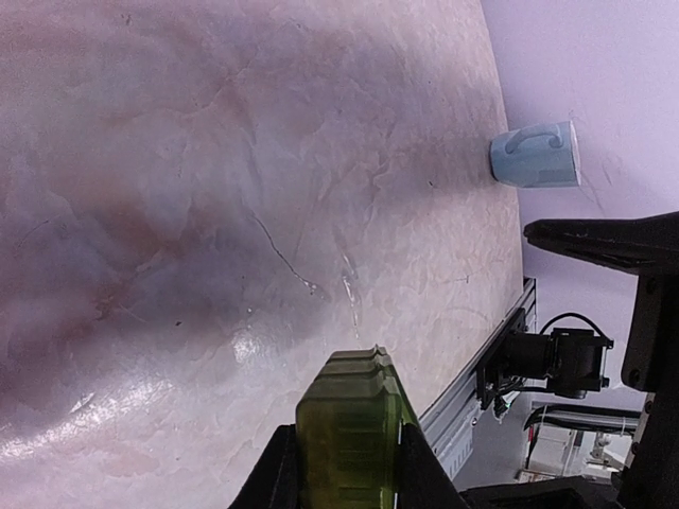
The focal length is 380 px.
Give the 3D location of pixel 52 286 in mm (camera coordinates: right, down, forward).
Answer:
(-106, 12, 110)

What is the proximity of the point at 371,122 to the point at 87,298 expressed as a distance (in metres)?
0.21

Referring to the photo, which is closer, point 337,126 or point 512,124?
point 337,126

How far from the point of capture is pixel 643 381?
112 mm

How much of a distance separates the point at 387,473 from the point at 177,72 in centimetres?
17.3

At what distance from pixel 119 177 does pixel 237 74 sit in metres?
0.08

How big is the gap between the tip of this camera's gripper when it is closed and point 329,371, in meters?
0.02

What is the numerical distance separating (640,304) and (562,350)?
327 mm

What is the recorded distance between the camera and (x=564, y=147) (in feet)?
1.18

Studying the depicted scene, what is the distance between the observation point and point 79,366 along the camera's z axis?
0.12m

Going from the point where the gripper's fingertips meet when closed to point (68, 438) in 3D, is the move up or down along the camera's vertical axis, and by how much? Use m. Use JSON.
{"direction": "down", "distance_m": 0.022}

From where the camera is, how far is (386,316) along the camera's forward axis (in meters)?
0.27

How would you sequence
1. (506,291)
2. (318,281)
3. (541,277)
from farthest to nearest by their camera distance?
(541,277), (506,291), (318,281)

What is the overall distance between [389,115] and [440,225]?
0.374 feet

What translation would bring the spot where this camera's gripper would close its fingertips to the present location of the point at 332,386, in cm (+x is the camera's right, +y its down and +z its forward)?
(-0.3, -1.8, -0.5)

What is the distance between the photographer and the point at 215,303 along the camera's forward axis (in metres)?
0.17

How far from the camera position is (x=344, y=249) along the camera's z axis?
0.763 ft

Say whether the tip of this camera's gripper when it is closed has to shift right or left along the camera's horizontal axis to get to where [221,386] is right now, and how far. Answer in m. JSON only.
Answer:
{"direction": "left", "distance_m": 0.058}

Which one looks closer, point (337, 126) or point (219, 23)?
point (219, 23)

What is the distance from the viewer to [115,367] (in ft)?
0.42

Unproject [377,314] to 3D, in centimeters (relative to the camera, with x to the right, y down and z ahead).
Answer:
(2.5, 4.1, 25.9)

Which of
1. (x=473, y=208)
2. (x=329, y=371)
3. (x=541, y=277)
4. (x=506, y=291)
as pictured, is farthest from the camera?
(x=541, y=277)

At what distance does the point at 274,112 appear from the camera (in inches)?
7.45

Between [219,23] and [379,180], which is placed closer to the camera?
[219,23]

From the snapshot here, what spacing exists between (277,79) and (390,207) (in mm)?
125

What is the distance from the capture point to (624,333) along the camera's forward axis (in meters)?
0.54

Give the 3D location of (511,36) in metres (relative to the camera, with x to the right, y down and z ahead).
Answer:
(0.300, -0.383, 0.532)
